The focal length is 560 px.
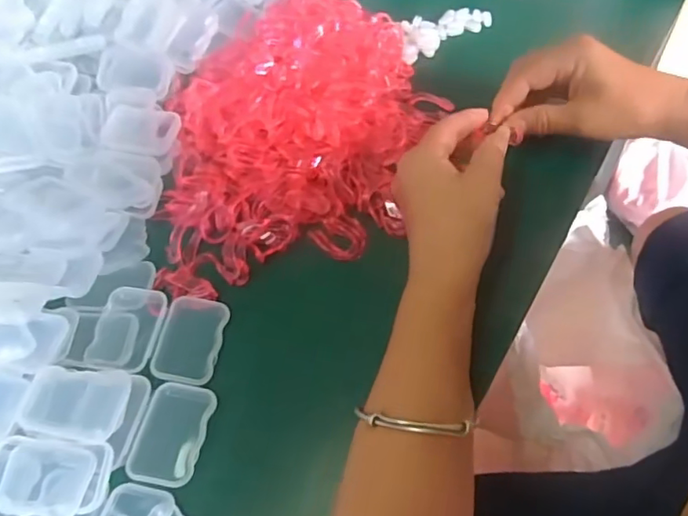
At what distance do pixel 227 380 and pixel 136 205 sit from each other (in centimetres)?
14.4

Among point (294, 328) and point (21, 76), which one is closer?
point (294, 328)

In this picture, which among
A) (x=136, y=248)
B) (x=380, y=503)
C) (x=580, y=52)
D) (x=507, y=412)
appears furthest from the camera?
(x=507, y=412)

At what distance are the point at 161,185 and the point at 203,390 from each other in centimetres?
15.8

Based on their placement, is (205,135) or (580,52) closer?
(580,52)

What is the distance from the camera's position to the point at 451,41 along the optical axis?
0.488m

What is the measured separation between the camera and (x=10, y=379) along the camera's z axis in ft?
1.132

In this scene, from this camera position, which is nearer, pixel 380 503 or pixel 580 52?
pixel 380 503

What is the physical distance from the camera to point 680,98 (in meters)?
0.339

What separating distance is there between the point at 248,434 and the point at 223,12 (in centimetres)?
39.0

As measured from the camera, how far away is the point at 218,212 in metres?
0.411

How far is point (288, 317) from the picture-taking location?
0.390 m

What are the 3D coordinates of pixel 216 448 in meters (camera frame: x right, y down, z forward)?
(-0.073, 0.110, 0.330)

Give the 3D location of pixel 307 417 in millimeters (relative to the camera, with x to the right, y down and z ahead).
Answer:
(-23, 102, 359)

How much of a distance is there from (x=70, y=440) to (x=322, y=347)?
153 mm

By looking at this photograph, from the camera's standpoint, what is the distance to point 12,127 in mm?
426

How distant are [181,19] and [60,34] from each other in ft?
0.339

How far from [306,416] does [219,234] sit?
145 millimetres

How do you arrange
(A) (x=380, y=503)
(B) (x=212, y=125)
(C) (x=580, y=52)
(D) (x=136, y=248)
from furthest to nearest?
(B) (x=212, y=125) > (D) (x=136, y=248) > (C) (x=580, y=52) > (A) (x=380, y=503)

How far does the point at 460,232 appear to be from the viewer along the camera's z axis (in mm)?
317

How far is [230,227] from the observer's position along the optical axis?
1.324ft

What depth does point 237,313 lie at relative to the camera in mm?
380

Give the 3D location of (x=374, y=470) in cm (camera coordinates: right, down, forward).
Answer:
(1.7, 11.5, 29.9)
